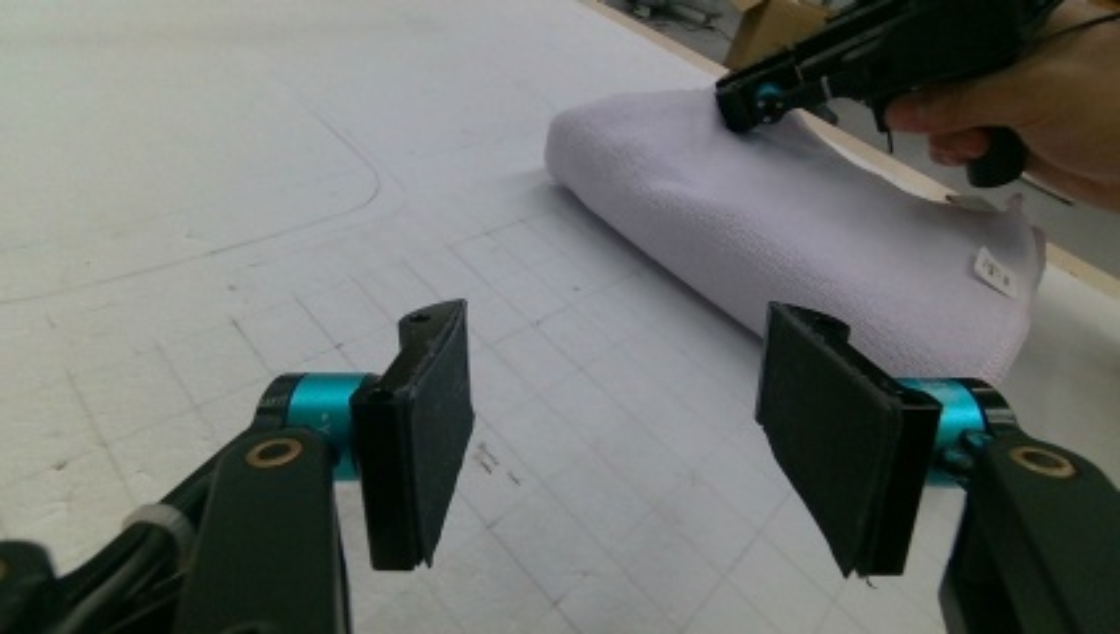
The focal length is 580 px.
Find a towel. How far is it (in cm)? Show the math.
Pixel: (822, 239)
Edges: (549, 137), (1031, 318)
Apparent span = √((1031 - 549)² + (318 - 137)²) = 515 px
Physical span ≈ 20.4 cm
Distance = focal length × physical span / apparent span = 580 × 20.4 / 515 = 23.0 cm
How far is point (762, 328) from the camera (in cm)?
21.8
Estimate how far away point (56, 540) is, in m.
0.117
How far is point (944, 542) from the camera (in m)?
0.175
